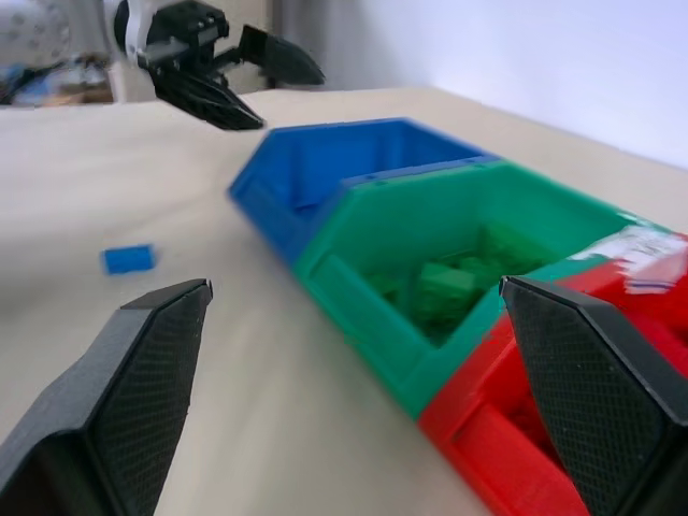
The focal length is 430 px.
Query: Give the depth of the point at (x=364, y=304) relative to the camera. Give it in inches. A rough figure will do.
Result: Roughly 9 in from the viewpoint.
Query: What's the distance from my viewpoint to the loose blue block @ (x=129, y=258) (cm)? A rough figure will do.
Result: About 29 cm from the camera.
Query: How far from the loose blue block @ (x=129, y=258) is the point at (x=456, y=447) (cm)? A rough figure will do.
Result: Best guess: 24 cm.
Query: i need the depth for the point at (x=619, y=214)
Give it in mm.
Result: It's roughly 256 mm from the lens.
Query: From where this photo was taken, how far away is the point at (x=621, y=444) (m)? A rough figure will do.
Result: The camera is 0.06 m from the point at (x=621, y=444).
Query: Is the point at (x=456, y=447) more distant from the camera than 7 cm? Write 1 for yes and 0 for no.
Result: 1
